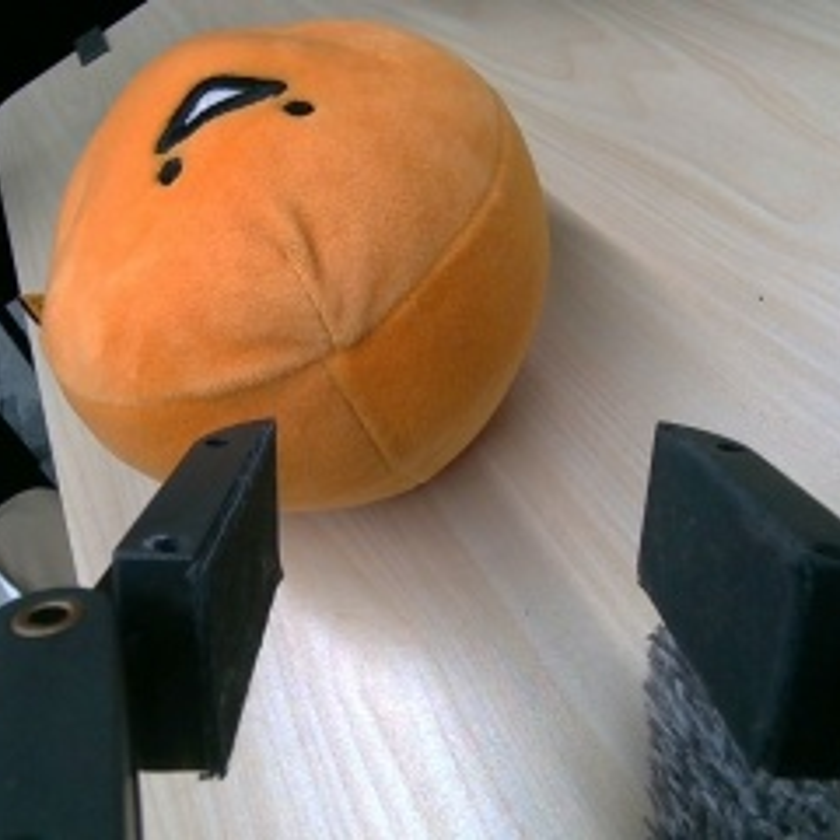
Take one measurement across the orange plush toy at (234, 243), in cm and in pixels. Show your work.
Actual span ≈ 10.7 cm
Edges: (61, 202), (537, 315)
Span in pixels = √((537 − 61)² + (315 − 202)²) = 489 px
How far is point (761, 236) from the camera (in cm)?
20.8
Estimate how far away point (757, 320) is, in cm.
19.3
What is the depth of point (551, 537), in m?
0.18
